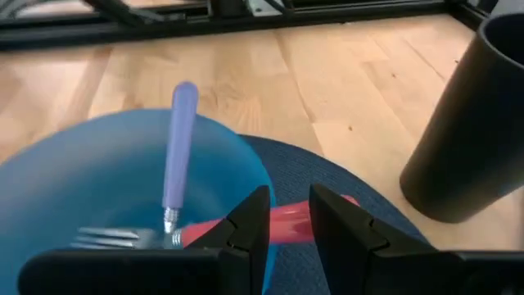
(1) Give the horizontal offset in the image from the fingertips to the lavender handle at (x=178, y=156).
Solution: 6.5 cm to the left, more or less.
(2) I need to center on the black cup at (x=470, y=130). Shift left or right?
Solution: I'm going with right.
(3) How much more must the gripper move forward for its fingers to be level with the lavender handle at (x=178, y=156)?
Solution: 6.1 cm or so.
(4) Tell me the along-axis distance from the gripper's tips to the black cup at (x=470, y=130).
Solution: Looks like 4.4 cm.
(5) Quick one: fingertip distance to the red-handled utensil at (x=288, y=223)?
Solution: About 1.3 cm.
